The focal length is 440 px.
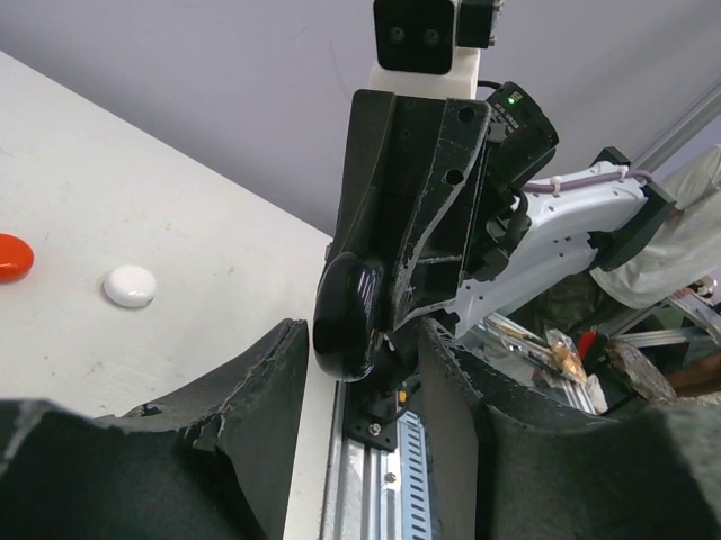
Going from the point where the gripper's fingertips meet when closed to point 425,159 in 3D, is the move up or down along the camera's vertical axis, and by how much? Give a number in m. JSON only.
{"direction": "up", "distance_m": 0.076}

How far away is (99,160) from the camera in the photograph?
0.57 m

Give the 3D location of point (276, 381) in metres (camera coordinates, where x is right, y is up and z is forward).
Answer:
(-0.019, -0.024, 0.099)

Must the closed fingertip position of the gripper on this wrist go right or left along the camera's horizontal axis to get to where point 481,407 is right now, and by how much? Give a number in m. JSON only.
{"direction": "right", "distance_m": 0.020}

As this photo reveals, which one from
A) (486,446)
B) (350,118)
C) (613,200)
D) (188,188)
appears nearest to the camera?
(486,446)

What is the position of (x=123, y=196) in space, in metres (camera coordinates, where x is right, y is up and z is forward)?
(-0.296, 0.097, 0.546)

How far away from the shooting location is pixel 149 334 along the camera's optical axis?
434mm

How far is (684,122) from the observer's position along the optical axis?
2.221ft

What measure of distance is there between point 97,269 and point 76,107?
30.8cm

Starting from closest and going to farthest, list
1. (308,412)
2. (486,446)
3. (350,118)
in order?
(486,446)
(350,118)
(308,412)

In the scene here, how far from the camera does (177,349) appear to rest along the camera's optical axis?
441 millimetres

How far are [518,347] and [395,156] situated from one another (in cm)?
75.6

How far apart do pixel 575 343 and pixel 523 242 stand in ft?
2.50

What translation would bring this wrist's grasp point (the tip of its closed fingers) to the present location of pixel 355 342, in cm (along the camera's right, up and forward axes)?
(-0.2, -0.4, -0.4)

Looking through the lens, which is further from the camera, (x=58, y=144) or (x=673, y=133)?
(x=673, y=133)

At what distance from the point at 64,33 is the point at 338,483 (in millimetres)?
716

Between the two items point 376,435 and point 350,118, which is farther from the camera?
point 376,435

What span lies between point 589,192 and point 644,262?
1.32 metres

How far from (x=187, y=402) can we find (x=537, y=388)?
0.89 metres

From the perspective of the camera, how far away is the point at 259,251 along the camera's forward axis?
62.4 cm

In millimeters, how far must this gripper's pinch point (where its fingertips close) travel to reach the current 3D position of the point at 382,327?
17

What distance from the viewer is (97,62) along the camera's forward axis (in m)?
0.65

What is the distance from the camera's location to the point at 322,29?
61.8 cm

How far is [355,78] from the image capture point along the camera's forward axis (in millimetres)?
654

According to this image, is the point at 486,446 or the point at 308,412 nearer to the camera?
the point at 486,446

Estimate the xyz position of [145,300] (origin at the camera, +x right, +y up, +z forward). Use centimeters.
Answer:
(-21.8, -2.7, 44.6)

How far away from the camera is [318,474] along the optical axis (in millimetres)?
434
